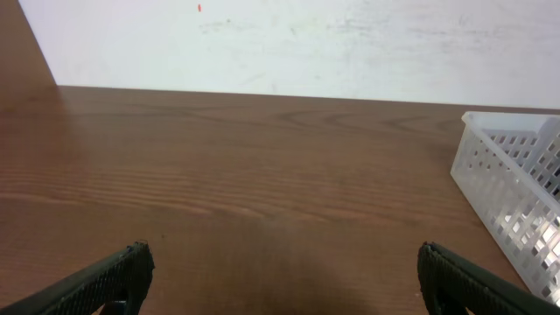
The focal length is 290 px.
[INFO] the white basket seen at 512,201 lateral displacement: right by 22.5 cm
[INFO] tool tip to the white basket seen at 512,201 along axis: 15.7 cm
